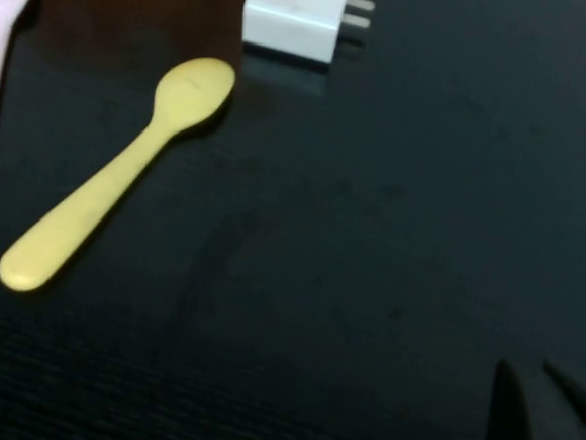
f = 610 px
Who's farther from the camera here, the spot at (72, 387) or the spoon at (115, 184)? spoon at (115, 184)
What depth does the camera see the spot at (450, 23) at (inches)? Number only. 15.0
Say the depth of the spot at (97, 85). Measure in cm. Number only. 32.5
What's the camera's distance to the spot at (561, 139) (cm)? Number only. 34.4
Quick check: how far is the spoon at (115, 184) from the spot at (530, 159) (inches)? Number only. 8.6
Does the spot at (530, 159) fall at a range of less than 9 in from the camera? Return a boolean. False
